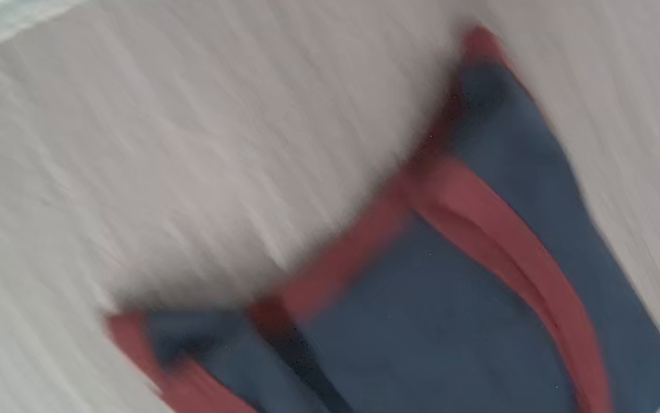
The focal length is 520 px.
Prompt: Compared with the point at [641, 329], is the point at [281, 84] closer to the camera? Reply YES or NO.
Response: YES

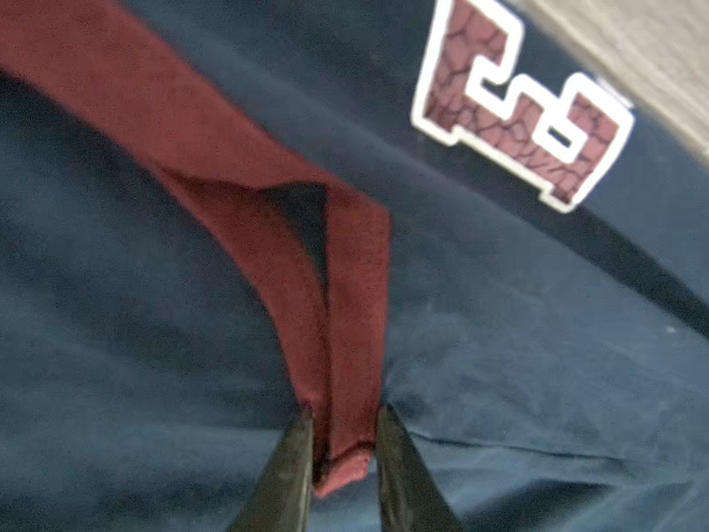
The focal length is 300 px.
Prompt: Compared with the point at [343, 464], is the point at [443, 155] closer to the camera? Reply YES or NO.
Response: YES

